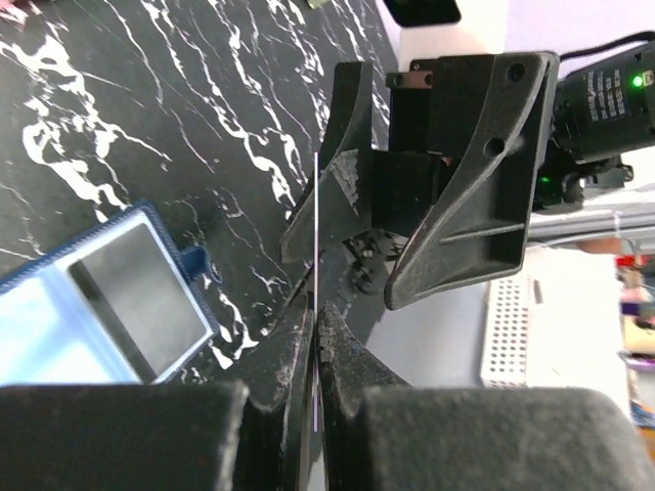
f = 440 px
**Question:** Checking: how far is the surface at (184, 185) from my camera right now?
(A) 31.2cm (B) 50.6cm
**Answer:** (A) 31.2cm

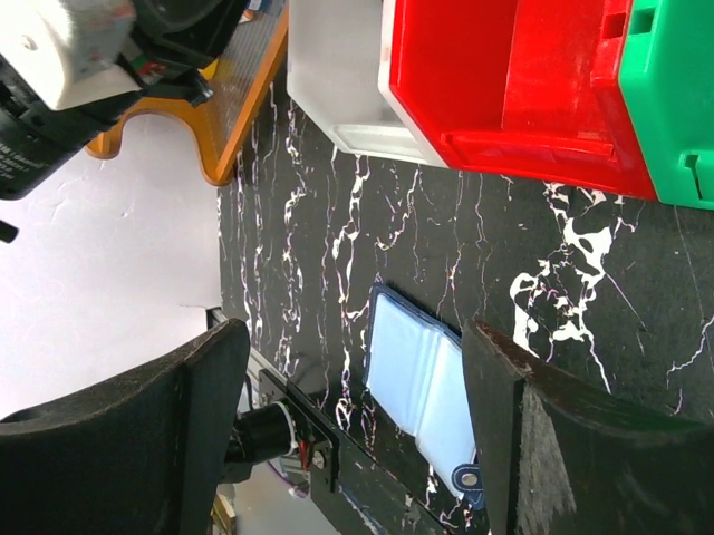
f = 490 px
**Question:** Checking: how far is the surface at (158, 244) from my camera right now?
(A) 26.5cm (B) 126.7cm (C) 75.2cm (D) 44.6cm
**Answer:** (C) 75.2cm

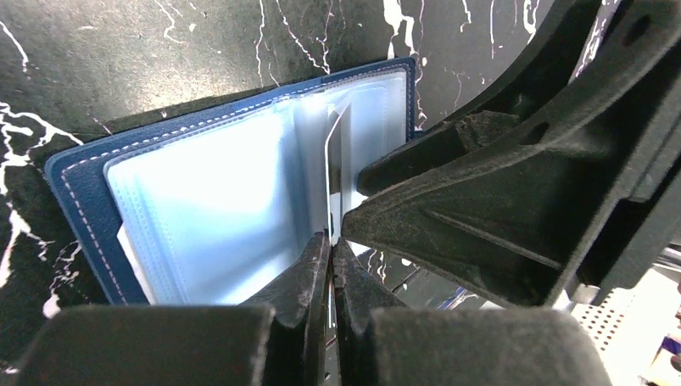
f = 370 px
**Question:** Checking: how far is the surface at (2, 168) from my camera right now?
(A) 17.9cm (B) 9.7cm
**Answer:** (B) 9.7cm

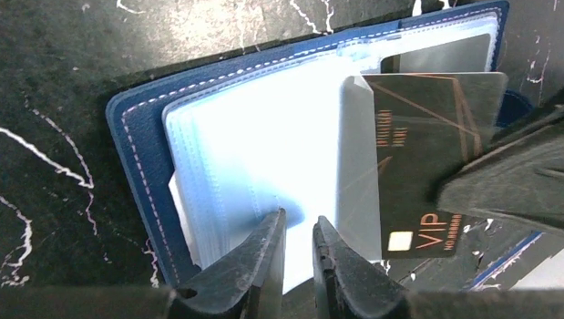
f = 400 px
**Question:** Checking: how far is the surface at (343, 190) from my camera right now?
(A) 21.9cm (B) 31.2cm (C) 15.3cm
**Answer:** (C) 15.3cm

